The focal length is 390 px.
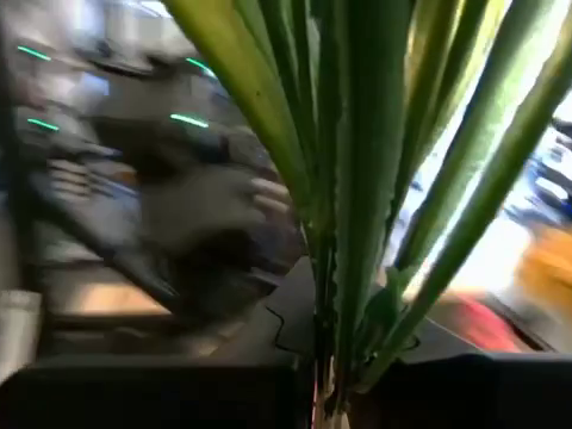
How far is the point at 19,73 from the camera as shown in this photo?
0.42 m

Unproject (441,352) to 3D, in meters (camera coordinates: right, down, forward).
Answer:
(0.024, 0.021, 0.058)

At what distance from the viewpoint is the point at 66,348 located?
0.53m

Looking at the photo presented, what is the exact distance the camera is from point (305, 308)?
74 mm

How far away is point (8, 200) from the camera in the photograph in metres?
0.45

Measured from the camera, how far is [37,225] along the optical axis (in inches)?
18.41

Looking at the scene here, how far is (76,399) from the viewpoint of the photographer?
0.114 ft

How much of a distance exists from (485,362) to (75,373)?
0.121 ft

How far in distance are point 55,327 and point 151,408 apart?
1.937ft

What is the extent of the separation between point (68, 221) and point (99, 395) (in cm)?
51.2

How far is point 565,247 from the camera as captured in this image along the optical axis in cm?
19.6

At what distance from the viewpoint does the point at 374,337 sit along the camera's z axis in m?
0.07

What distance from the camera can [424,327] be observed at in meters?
0.07

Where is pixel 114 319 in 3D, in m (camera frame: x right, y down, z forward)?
(-0.262, 0.162, 0.596)

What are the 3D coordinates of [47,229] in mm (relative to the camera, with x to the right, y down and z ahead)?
(-292, 18, 474)

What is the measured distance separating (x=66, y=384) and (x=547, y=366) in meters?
0.04
